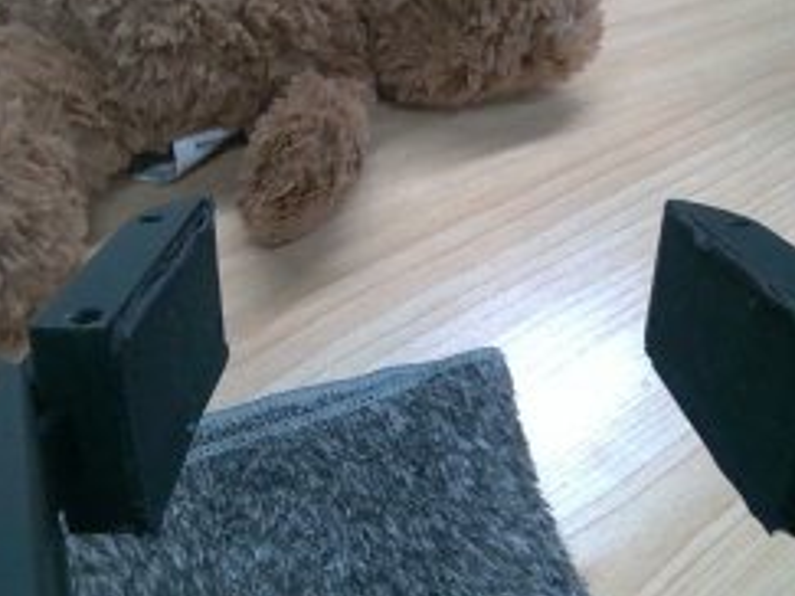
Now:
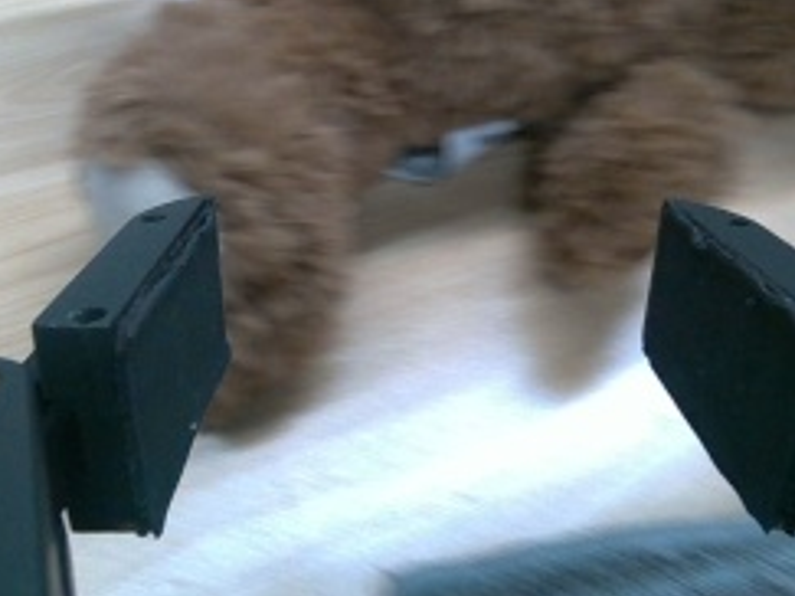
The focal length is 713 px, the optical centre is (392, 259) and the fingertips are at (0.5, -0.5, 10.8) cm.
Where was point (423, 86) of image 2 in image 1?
[126, 104]
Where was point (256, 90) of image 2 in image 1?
out of view
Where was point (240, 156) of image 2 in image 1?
out of view
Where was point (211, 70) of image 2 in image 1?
out of view
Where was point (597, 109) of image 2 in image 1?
[266, 111]
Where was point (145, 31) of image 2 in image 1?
out of view
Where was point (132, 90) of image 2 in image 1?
out of view
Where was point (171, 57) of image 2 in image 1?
out of view
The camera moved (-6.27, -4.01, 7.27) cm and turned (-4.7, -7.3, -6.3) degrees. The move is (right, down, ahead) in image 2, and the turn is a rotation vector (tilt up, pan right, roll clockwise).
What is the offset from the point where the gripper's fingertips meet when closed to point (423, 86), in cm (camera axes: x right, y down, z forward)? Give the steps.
Same point in image 1: (126, 104)
Lens distortion: small
Corrected for the turn = (126, 104) rotated by (4.7, 7.3, 6.3) degrees = (242, 25)
Disparity in x = 242 − 423 = -181 px
Pixels from centre = 242 − 392 = -150 px
Depth = (focal length × move right − pixels from centre × move ahead) ÷ disparity = (713 × (-6.27) − (-150) × 7.27) ÷ (-181) = (-4470.51 − (-1090.5)) ÷ (-181) = -3380.01 ÷ (-181) = 18.7 cm
Right of the camera = (x − centre x) × depth ÷ focal length = (423 − 392) × 18.7 ÷ 713 = 0.8 cm
Down from the camera = (y − centre y) × depth ÷ focal length = (86 − 259) × 18.7 ÷ 713 = -4.5 cm
From the fingertips = (right, down, depth) − fingertips = (0.8, -4.5, 18.7) − (0.5, -0.5, 10.8) = (0.3, -4.0, 7.9) cm
Between the fingers? no
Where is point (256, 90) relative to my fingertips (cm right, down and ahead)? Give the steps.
Same point in image 1: out of view, so can't triangulate
Depth ≈ 15.9 cm
Right of the camera = (x − centre x) × depth ÷ focal length = (256 − 392) × 15.9 ÷ 713 = -3.0 cm
Down from the camera = (y − centre y) × depth ÷ focal length = (90 − 259) × 15.9 ÷ 713 = -3.8 cm
From the fingertips = (right, down, depth) − fingertips = (-3.0, -3.8, 15.9) − (0.5, -0.5, 10.8) = (-3.5, -3.3, 5.1) cm
Between the fingers? no
